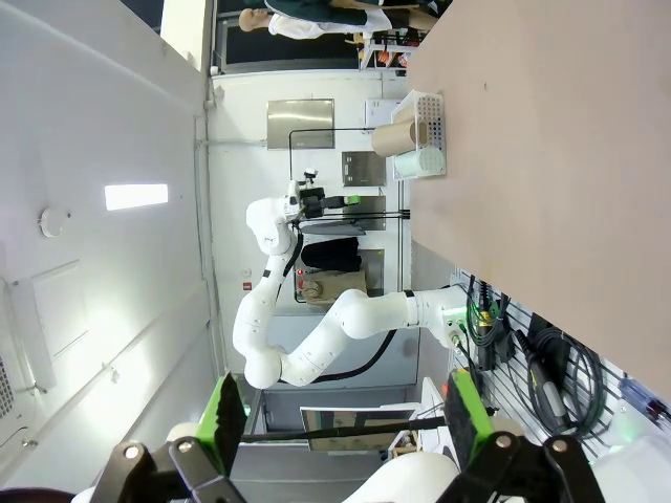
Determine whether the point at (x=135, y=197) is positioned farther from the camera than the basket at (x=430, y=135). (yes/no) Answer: Yes.
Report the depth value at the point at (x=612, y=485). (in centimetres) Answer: 31.7 cm.
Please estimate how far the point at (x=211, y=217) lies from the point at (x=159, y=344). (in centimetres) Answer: 193.7 cm.
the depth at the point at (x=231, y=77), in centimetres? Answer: 388.9 cm.
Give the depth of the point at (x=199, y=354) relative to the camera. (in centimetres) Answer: 355.7 cm.
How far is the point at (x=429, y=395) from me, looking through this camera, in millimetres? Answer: 1322 mm.
